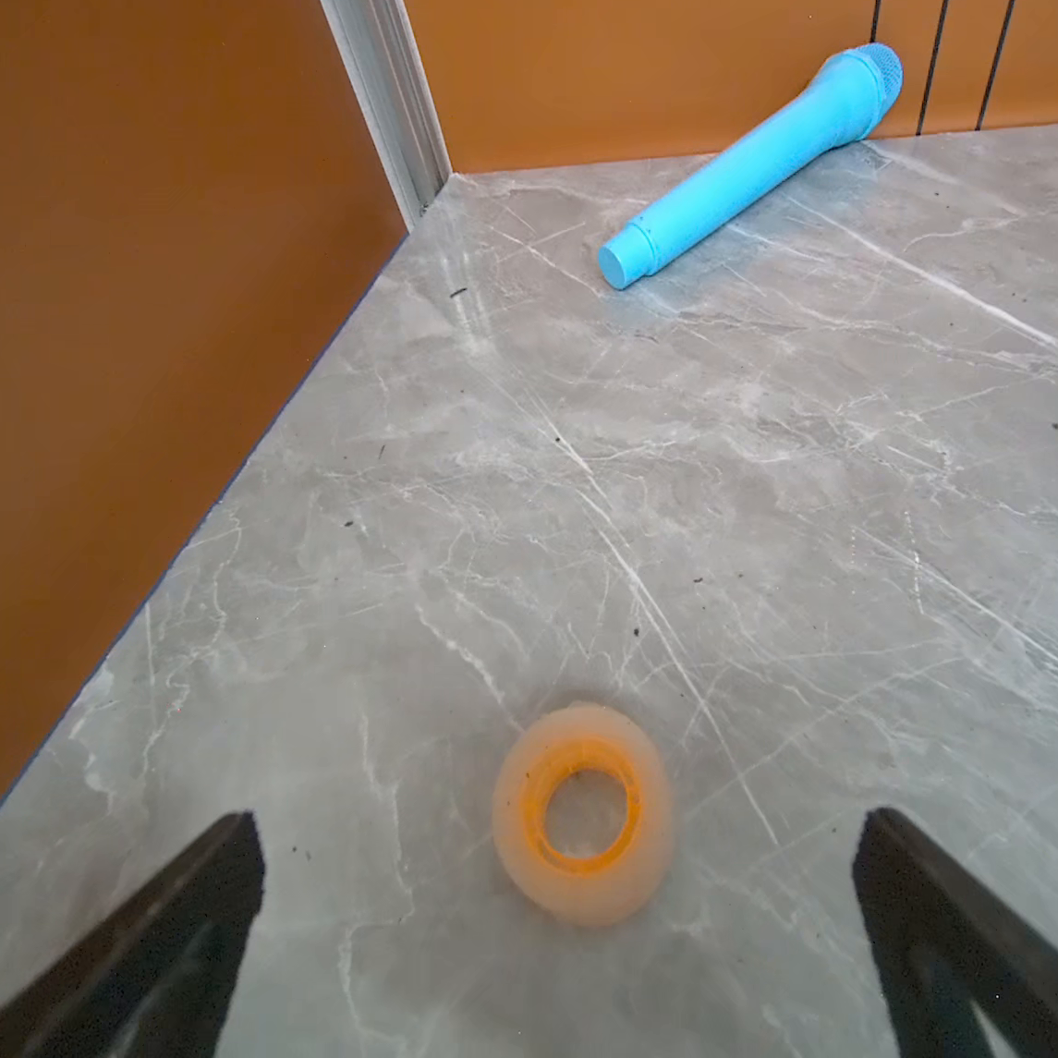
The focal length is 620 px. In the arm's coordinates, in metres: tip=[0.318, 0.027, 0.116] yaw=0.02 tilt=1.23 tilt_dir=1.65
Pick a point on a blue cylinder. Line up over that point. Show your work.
Blue cylinder: at (837, 108)
Going straight down, the gripper lands at: (618, 969)
Error right in the image: about 0.171 m
Error up in the image: about 0.386 m
Image right, in the arm's axes = (cos(yaw), sin(yaw)) = (cos(0.02), sin(0.02)) = (1.000, 0.020)
Image up, in the arm's axes = (-sin(yaw), cos(yaw)) = (-0.020, 1.000)
Move = error right * image right + error up * image up = 0.171 * (1.000, 0.020) + 0.386 * (-0.020, 1.000) = (0.163, 0.389) m
Goal = tip + move = (0.318, 0.027) + (0.163, 0.389) = (0.481, 0.416) m
Length of the move = sqrt(0.163^2 + 0.389^2) = 0.422 m
Lined up before the move (within 0.02 m)? 0.422 >= 0.02, so no
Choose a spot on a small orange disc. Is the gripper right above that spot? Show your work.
Small orange disc: at (591, 890)
Going straight down, the gripper lands at: (618, 969)
Error right in the image: about -0.004 m
Error up in the image: about 0.014 m
Image right, in the arm's axes = (cos(yaw), sin(yaw)) = (cos(0.02), sin(0.02)) = (1.000, 0.020)
Image up, in the arm's axes = (-sin(yaw), cos(yaw)) = (-0.020, 1.000)
Move = error right * image right + error up * image up = -0.004 * (1.000, 0.020) + 0.014 * (-0.020, 1.000) = (-0.004, 0.014) m
Goal = tip + move = (0.318, 0.027) + (-0.004, 0.014) = (0.314, 0.041) m
Length of the move = sqrt((-0.004)^2 + 0.014^2) = 0.015 m
Lined up (within 0.02 m)? 0.015 < 0.02, so yes
